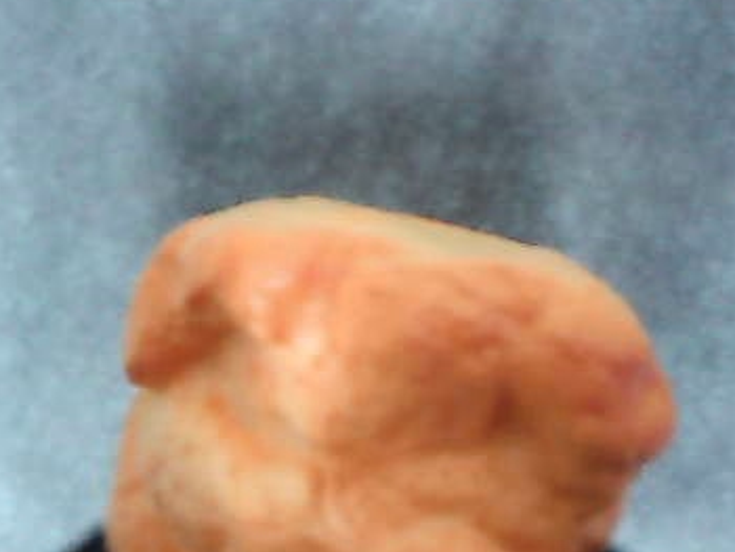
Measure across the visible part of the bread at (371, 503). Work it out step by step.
True span ≈ 4.6 cm
Edges: (112, 501), (620, 505)
Apparent span = √((620 − 112)² + (505 − 501)²) = 508 px
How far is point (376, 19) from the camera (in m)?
0.119
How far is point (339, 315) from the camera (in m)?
0.076
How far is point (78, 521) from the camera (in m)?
0.144
